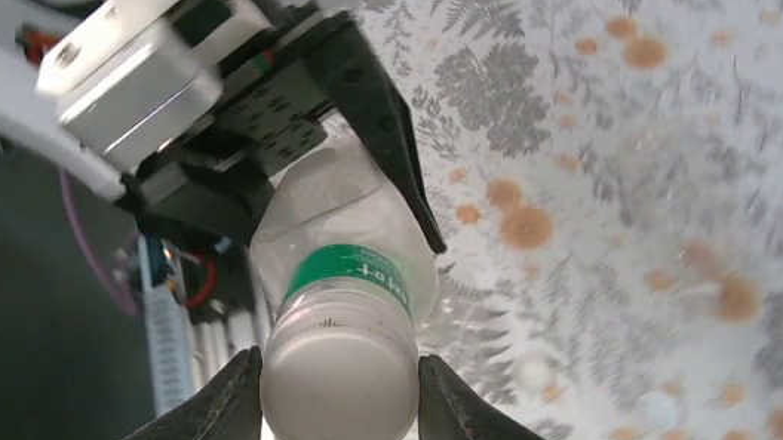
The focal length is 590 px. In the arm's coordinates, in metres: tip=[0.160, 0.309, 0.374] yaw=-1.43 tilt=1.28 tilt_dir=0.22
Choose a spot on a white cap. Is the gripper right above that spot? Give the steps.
White cap: at (337, 396)
Going straight down, the gripper lands at: (343, 364)
Offset right in the picture: about 0.002 m
Offset up in the picture: about -0.010 m
Picture right, in the arm's axes = (cos(yaw), sin(yaw)) = (cos(-1.43), sin(-1.43)) = (0.140, -0.990)
Picture up, in the arm's axes = (-sin(yaw), cos(yaw)) = (0.990, 0.140)
Move = offset right * picture right + offset up * picture up = 0.002 * (0.140, -0.990) + (-0.010) * (0.990, 0.140) = (-0.010, -0.003) m
Goal = tip + move = (0.160, 0.309) + (-0.010, -0.003) = (0.150, 0.306) m
Distance to move = sqrt((-0.010)^2 + (-0.003)^2) = 0.010 m
Lined up (within 0.02 m)? 0.010 < 0.02, so yes
